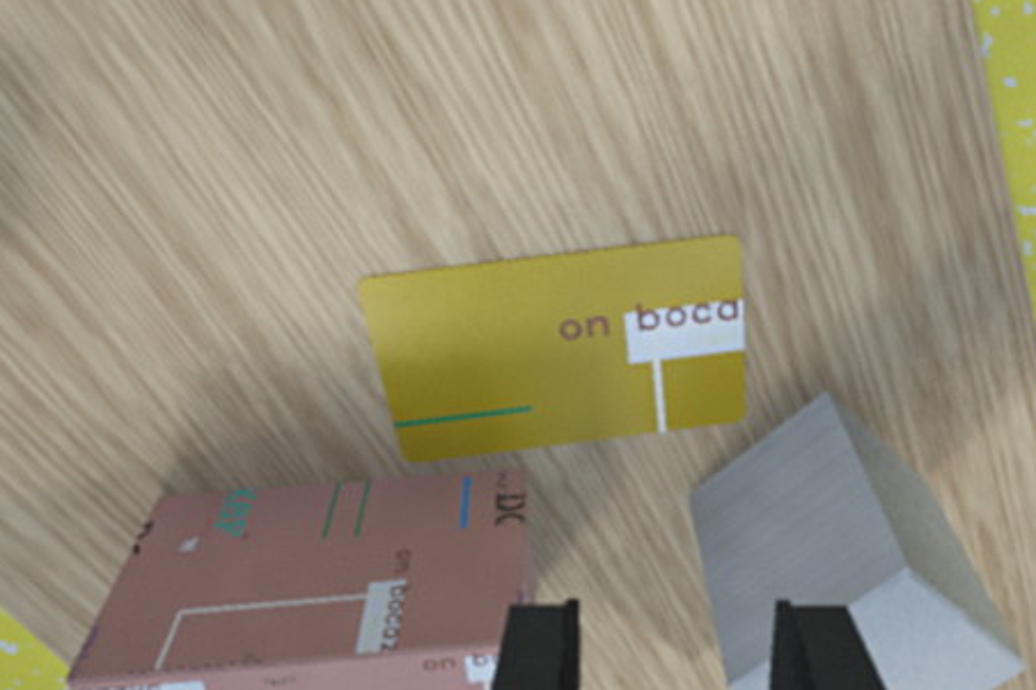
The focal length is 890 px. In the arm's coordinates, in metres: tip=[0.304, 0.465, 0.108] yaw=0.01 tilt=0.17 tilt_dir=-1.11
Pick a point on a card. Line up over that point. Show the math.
Card: pixel (560, 347)
Where the gripper would land: (617, 271)
Offset right in the image ≈ -0.012 m
Offset up in the image ≈ -0.020 m
Image right, in the arm's axes = (cos(yaw), sin(yaw)) = (cos(0.01), sin(0.01)) = (1.000, 0.010)
Image up, in the arm's axes = (-sin(yaw), cos(yaw)) = (-0.010, 1.000)
Move = offset right × image right + offset up × image up = -0.012 × (1.000, 0.010) + (-0.020) × (-0.010, 1.000) = (-0.012, -0.020) m
New position = tip + move = (0.304, 0.465) + (-0.012, -0.020) = (0.292, 0.445) m
Length of the move = √((-0.012)² + (-0.020)²) = 0.023 m
Lined up before the move (within 0.02 m)? 0.023 ≥ 0.02, so no
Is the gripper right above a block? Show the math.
Block: pixel (853, 549)
Where the gripper would land: (617, 271)
Offset right in the image ≈ 0.047 m
Offset up in the image ≈ -0.042 m
Image right, in the arm's axes = (cos(yaw), sin(yaw)) = (cos(0.01), sin(0.01)) = (1.000, 0.010)
Image up, in the arm's axes = (-sin(yaw), cos(yaw)) = (-0.010, 1.000)
Move = offset right × image right + offset up × image up = 0.047 × (1.000, 0.010) + (-0.042) × (-0.010, 1.000) = (0.047, -0.042) m
New position = tip + move = (0.304, 0.465) + (0.047, -0.042) = (0.351, 0.423) m
Length of the move = √(0.047² + (-0.042)²) = 0.063 m
Lined up (within 0.02 m)? 0.063 ≥ 0.02, so no
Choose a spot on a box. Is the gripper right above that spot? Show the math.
Box: pixel (308, 631)
Where the gripper would land: (617, 271)
Offset right in the image ≈ -0.067 m
Offset up in the image ≈ -0.058 m
Image right, in the arm's axes = (cos(yaw), sin(yaw)) = (cos(0.01), sin(0.01)) = (1.000, 0.010)
Image up, in the arm's axes = (-sin(yaw), cos(yaw)) = (-0.010, 1.000)
Move = offset right × image right + offset up × image up = -0.067 × (1.000, 0.010) + (-0.058) × (-0.010, 1.000) = (-0.066, -0.059) m
New position = tip + move = (0.304, 0.465) + (-0.066, -0.059) = (0.238, 0.406) m
Length of the move = √((-0.066)² + (-0.059)²) = 0.089 m
Lined up (within 0.02 m)? 0.089 ≥ 0.02, so no
